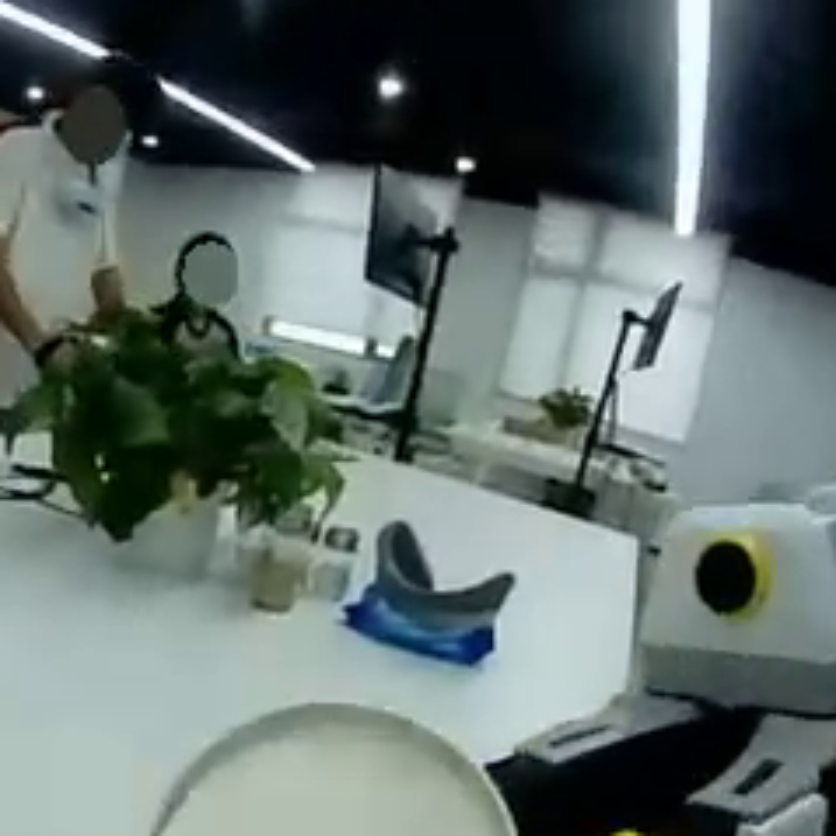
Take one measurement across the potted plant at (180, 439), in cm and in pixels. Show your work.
Real size ~ 28.4 cm
Edges: (89, 520), (273, 358)
Size in the image = sqrt((273 - 89)**2 + (520 - 358)**2) = 245 px
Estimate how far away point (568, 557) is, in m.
1.434
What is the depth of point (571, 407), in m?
4.248
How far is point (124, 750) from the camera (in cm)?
52.0
